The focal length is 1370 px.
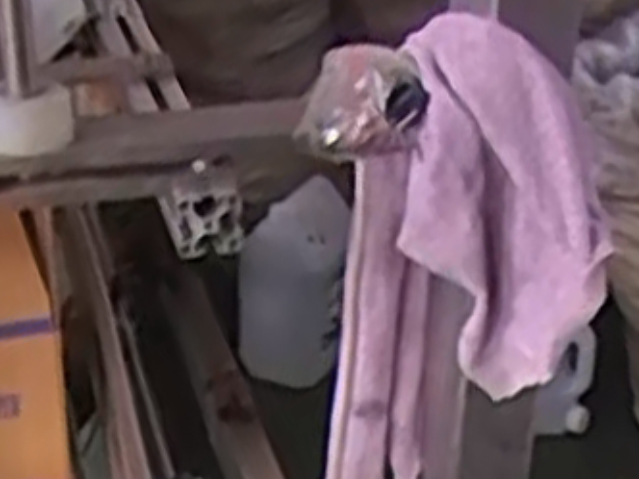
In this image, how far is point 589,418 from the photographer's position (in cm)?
208.7

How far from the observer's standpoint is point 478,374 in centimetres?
93.5

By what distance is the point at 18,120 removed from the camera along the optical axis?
0.80 metres

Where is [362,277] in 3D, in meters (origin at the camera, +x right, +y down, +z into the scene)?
(0.030, 0.027, 0.951)

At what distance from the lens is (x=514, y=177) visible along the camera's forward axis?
2.792ft

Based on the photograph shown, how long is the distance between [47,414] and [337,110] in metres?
0.48

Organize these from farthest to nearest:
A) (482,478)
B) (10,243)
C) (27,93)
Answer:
(10,243) → (482,478) → (27,93)

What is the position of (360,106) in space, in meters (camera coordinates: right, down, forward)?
(0.026, -0.082, 0.851)

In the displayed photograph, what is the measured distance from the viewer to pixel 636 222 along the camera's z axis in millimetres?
2027

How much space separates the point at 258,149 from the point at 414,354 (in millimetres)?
237

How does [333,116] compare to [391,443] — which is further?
[391,443]

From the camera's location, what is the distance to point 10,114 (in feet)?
2.62

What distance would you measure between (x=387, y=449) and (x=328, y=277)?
1.25 metres

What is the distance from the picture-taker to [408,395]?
1018 millimetres

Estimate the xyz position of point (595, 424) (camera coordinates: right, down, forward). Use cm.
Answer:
(42.2, 28.2, 210.1)

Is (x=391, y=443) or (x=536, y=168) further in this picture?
(x=391, y=443)

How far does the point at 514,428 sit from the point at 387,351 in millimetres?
105

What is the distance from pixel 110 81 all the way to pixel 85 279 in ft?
1.04

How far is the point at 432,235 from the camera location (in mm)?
848

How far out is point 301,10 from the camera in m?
2.31

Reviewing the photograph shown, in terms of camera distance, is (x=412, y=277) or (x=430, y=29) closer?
(x=430, y=29)

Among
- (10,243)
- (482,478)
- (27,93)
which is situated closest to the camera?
(27,93)

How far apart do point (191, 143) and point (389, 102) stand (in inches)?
4.90
